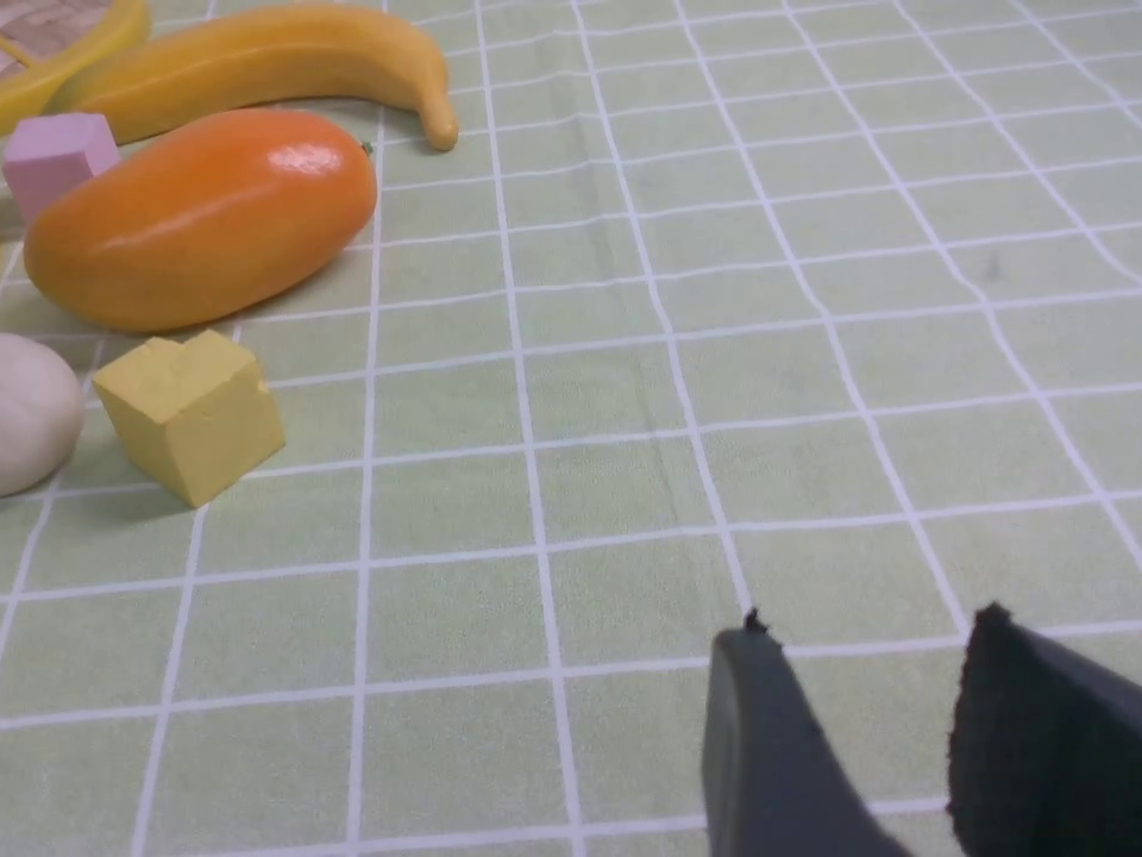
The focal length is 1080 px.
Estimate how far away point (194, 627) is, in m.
0.28
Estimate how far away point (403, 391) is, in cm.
33.8
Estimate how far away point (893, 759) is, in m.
0.23
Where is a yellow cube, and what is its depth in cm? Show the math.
Location: (184, 394)
Opposite edges: (152, 339), (235, 481)
Size in the image = √((235 - 152)² + (481 - 339)²) = 164 px
Real size ≈ 4.7 cm
Depth = focal length × real size / size in the image = 1080 × 4.7 / 164 = 31.0 cm
